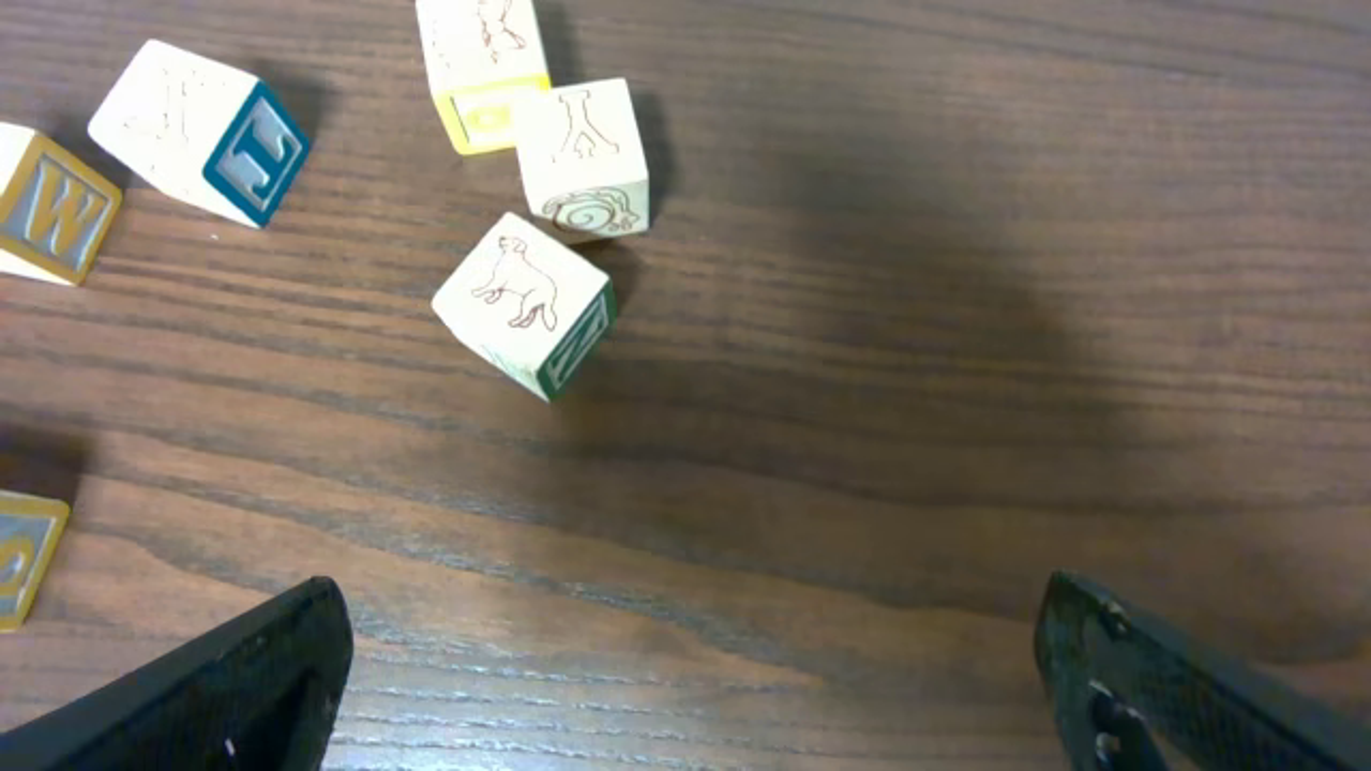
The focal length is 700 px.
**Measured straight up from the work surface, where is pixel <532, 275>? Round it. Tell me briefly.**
It's 1 in up.

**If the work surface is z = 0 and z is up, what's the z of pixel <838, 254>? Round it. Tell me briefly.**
It's 0 in up.

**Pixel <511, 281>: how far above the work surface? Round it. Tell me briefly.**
It's 1 in up.

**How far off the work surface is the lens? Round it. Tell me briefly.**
The camera is at 7 in.

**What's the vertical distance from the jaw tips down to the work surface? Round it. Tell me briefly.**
I'd estimate 3 in.

